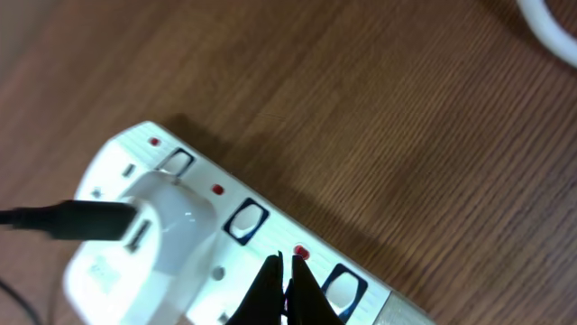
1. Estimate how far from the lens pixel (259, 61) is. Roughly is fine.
~192 mm.
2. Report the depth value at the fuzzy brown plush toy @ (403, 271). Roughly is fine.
I don't see any fuzzy brown plush toy in this image.
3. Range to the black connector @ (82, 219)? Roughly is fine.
~100 mm.
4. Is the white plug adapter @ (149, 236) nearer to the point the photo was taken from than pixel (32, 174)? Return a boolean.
True
